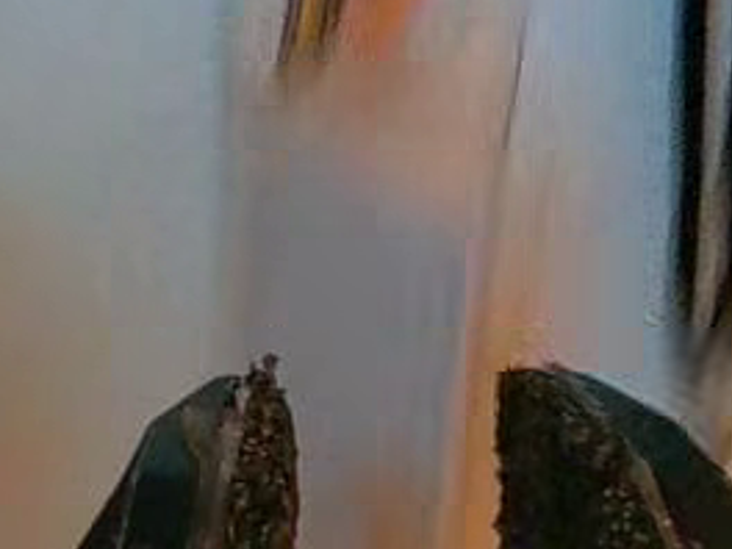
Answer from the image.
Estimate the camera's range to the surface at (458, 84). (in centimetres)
17.7 cm.
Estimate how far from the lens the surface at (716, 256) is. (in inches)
6.7 in.
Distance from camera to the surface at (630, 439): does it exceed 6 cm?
Yes.
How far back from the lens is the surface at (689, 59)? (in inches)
6.5 in.
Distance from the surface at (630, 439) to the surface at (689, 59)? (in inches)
3.7 in.
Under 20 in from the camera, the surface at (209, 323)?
Yes.
